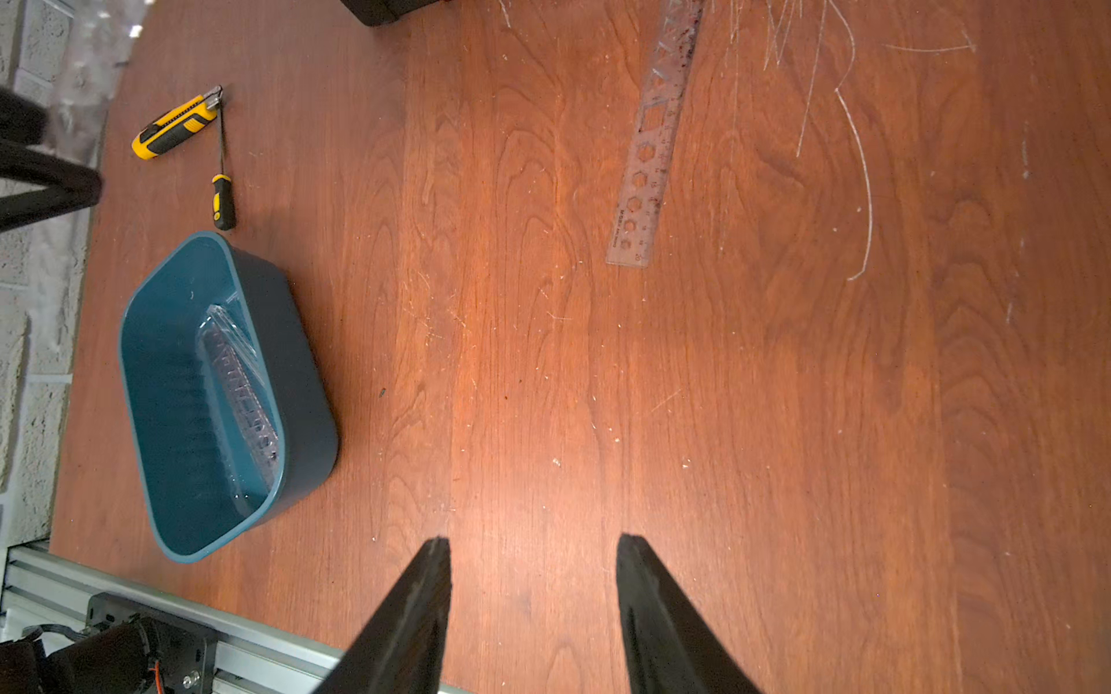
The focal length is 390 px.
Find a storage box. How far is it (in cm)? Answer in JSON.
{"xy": [300, 420], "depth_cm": 30.6}
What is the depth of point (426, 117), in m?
0.346
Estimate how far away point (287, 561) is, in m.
0.348
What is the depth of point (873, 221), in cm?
23.7
